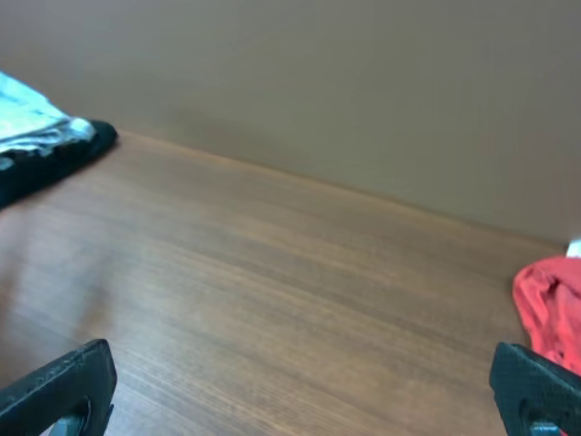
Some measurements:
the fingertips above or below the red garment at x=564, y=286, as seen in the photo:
below
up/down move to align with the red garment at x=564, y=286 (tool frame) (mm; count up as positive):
-181
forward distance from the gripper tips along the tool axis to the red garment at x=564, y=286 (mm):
295
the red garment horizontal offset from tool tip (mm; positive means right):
281
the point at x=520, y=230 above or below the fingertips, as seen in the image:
above
